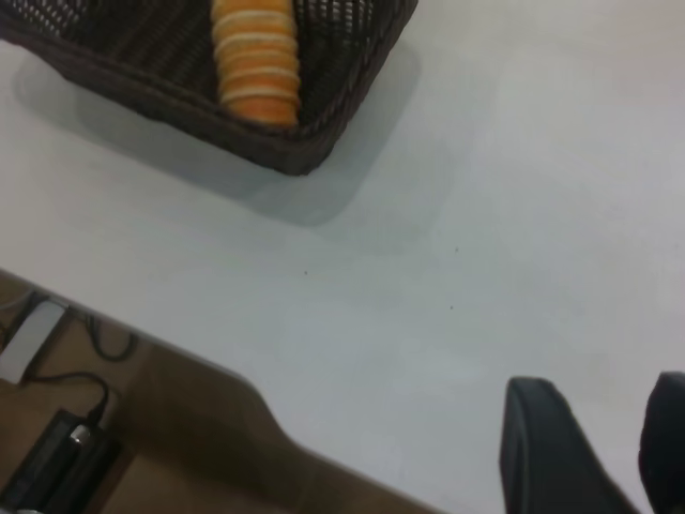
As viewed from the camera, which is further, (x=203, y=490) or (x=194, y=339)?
(x=203, y=490)

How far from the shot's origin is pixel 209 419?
4.279ft

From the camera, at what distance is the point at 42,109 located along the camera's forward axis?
0.523 meters

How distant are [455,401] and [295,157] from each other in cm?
18.9

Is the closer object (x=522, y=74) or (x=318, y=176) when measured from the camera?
(x=318, y=176)

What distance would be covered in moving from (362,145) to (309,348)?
0.170 m

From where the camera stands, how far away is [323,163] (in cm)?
50.1

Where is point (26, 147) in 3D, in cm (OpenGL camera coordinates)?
(-24.0, 8.9, -50.8)

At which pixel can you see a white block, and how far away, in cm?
[30, 333], 137.4 cm

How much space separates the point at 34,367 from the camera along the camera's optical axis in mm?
1355

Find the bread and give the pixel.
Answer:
(256, 60)

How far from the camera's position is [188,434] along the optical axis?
1.293 meters

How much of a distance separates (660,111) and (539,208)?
13.8cm

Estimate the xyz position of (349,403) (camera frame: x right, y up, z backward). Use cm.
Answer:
(0.8, -9.1, -42.2)

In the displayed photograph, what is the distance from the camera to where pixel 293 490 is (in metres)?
1.246

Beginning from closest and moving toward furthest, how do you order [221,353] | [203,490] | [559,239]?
1. [221,353]
2. [559,239]
3. [203,490]

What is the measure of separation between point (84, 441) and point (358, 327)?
97.8cm

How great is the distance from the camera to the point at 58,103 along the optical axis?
1.724 feet

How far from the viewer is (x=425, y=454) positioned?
1.342 feet

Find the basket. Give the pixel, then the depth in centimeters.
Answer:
(321, 139), 40.7 centimeters
